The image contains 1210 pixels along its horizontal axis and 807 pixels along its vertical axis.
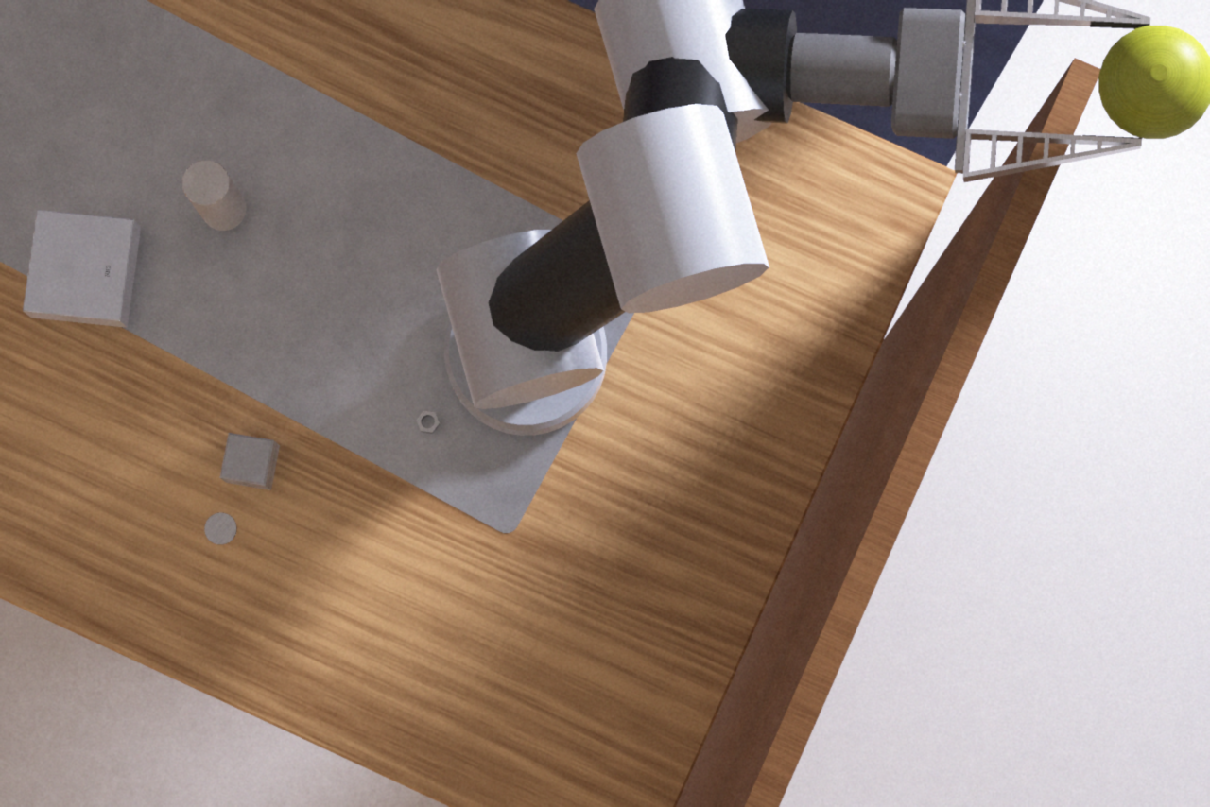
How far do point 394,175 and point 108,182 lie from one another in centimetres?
22.9

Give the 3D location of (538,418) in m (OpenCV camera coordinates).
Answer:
(-0.051, 0.011, 1.812)

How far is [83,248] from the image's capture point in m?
1.837

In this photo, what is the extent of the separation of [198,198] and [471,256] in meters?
0.251

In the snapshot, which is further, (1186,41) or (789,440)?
(789,440)

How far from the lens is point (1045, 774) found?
2.681 meters

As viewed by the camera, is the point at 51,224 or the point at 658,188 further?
the point at 51,224

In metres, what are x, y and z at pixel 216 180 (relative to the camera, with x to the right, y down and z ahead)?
(-0.295, -0.169, 1.786)

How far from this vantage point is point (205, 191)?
5.854 ft

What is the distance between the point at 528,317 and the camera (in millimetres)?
1611

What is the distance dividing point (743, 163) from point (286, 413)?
0.414 m

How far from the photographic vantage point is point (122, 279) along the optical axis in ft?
6.014

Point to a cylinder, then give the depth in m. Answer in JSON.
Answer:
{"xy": [214, 195], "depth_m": 1.784}

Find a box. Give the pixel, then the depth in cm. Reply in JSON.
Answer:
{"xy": [81, 268], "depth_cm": 183.4}

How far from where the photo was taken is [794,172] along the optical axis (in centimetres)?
187.8

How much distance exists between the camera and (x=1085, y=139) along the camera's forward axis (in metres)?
1.503

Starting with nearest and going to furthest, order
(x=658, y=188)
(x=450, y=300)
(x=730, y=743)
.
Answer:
(x=658, y=188) → (x=450, y=300) → (x=730, y=743)

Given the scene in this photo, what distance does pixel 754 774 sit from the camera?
1.529 m

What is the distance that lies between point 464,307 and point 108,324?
1.133 feet
